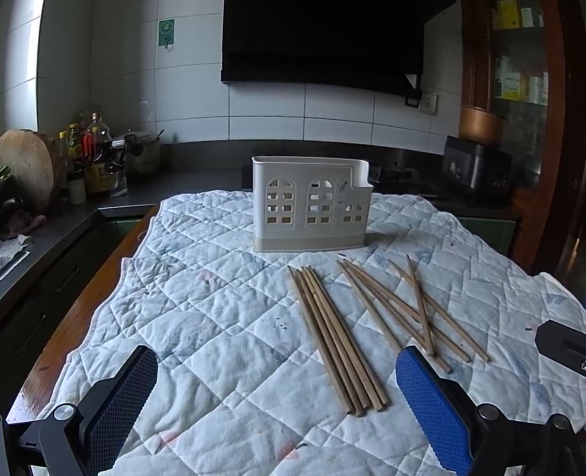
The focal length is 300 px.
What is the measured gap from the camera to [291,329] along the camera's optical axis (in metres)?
0.308

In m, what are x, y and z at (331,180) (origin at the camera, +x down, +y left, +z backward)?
(-0.088, -0.059, -0.447)

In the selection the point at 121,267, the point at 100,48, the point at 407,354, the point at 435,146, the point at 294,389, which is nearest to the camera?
the point at 407,354

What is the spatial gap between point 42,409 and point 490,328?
514 mm

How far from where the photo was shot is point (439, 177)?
4.450 feet

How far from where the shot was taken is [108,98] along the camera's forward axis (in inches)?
41.82

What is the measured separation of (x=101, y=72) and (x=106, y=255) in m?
0.894

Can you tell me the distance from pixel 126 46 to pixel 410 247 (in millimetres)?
1380

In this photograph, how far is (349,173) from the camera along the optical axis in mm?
450

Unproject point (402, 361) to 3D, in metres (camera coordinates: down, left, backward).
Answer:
(0.048, -0.044, -0.105)

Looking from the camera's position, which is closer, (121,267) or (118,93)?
(121,267)

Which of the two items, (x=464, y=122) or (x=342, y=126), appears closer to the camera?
(x=464, y=122)

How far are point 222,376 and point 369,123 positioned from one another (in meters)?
1.325

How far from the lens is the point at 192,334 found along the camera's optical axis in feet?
0.954

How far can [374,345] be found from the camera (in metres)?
0.289

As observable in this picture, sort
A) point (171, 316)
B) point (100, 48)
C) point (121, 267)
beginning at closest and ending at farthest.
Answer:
point (171, 316)
point (121, 267)
point (100, 48)

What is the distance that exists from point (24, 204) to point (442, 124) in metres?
1.819

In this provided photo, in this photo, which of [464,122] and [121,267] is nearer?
[121,267]

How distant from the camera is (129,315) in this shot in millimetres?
306

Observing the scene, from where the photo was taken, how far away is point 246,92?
3.863ft

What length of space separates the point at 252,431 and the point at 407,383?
15.2cm

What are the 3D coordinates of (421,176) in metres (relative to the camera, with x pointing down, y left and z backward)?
(-0.302, -0.615, -1.321)

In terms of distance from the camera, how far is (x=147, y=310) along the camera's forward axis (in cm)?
32.4
